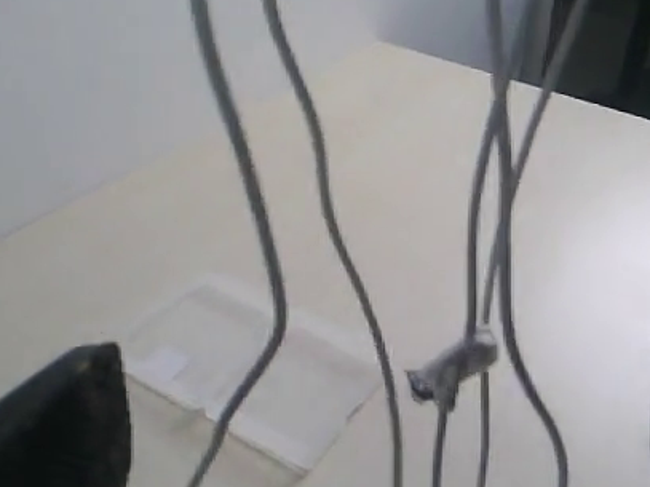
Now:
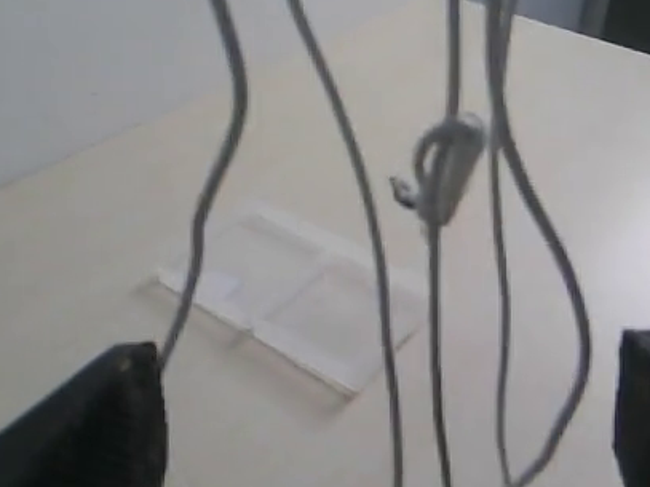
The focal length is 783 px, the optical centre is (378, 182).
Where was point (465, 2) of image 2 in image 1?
[410, 52]
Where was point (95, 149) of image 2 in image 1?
[39, 222]
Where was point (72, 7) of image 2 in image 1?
[12, 85]
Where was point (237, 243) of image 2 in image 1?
[186, 317]
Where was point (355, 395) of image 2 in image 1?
[306, 473]
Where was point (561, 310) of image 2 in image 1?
[506, 371]
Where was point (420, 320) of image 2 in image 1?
[370, 389]
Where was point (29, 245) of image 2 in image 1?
out of view
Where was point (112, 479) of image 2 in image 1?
on the gripper
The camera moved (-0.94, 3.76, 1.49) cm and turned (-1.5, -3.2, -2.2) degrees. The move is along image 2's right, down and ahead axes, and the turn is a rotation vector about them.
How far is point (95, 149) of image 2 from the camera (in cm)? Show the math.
Same point in image 1: (39, 222)
Lens distortion: small
Corrected for the turn = (39, 222) rotated by (1.5, 3.2, 2.2) degrees = (89, 189)
Disparity in y = 189 - 149 = 40 px
Pixels from centre = 189 - 182 = 7 px
Depth = (focal length × move down - pixels from centre × move ahead) / disparity = (783 × 3.76 - 7 × 1.49) / 40 = (2944.08 - 10.43) / 40 = 2933.65 / 40 = 73.3 cm
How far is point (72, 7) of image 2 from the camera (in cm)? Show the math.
Same point in image 1: (12, 85)
Lens distortion: small
Corrected for the turn = (12, 85) rotated by (1.5, 3.2, 2.2) degrees = (67, 54)
Disparity in y = 54 - 7 = 47 px
Pixels from centre = 54 - 182 = -128 px
Depth = (focal length × move down - pixels from centre × move ahead) / disparity = (783 × 3.76 - (-128) × 1.49) / 47 = (2944.08 - (-190.72)) / 47 = 3134.8 / 47 = 66.7 cm
